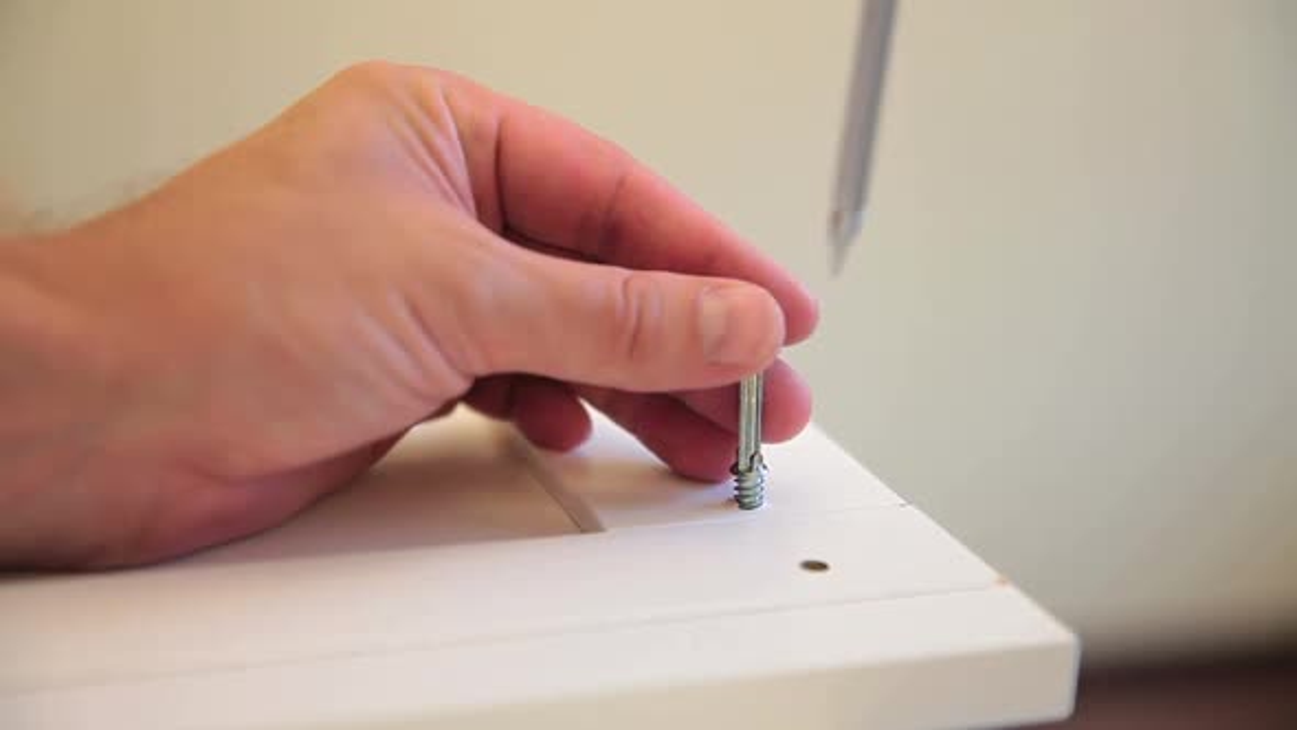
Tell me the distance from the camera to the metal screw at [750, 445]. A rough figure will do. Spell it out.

thirty-two centimetres

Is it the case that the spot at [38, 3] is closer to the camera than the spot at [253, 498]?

nope

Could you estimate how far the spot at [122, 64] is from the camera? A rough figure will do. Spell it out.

forty-three centimetres

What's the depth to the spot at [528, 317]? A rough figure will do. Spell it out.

thirty centimetres

